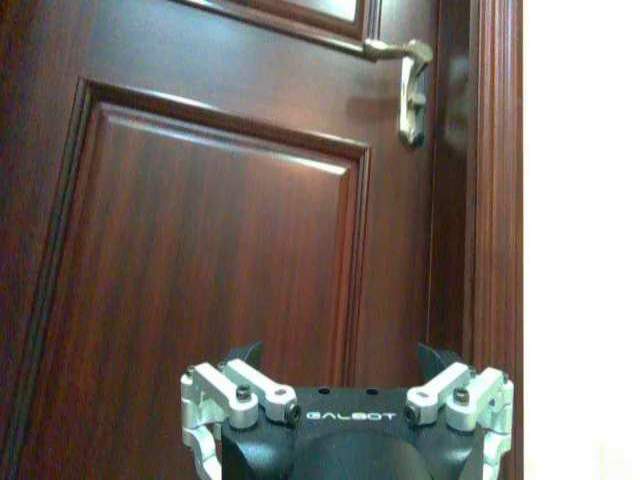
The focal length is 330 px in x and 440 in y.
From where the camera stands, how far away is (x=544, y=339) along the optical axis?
454 millimetres

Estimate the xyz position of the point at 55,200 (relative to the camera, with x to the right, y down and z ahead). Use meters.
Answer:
(-0.366, -0.045, 0.439)

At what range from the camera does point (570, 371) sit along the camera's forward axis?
0.454m

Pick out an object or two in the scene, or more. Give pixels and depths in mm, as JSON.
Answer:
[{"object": "door", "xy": [200, 250], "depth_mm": 472}]

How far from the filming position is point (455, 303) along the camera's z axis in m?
0.465

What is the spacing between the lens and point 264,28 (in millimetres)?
532

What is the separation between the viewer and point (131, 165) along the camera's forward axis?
467 millimetres

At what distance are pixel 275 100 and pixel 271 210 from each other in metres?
0.135

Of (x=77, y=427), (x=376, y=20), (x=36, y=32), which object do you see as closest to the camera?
(x=77, y=427)

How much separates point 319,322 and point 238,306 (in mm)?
123

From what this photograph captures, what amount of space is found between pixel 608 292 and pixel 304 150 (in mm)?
489

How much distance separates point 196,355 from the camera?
1.492 feet

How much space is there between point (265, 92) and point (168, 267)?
0.250m

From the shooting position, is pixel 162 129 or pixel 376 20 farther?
pixel 376 20

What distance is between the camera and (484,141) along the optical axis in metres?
0.466

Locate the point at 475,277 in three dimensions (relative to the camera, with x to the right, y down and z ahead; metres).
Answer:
(0.205, 0.033, 0.439)

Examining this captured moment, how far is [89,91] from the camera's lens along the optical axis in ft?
1.531

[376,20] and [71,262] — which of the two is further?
[376,20]
